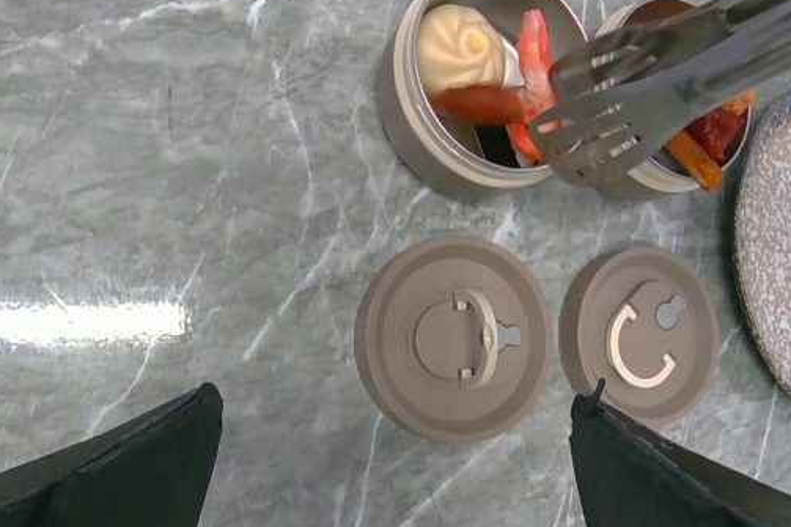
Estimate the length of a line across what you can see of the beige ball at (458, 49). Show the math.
Actual span ≈ 4.5 cm
Opposite edges: (452, 5), (464, 87)
Span in the image = sqrt((464 - 452)^2 + (87 - 5)^2) = 83 px
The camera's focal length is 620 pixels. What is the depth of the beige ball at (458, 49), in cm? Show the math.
Distance = focal length * actual span / span in the image = 620 * 4.5 / 83 = 33.6 cm
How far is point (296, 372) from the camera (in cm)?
32.4
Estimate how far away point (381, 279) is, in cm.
32.6
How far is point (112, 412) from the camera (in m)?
0.291
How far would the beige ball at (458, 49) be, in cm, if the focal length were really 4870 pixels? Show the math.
Distance = focal length * actual span / span in the image = 4870 * 4.5 / 83 = 264.0 cm
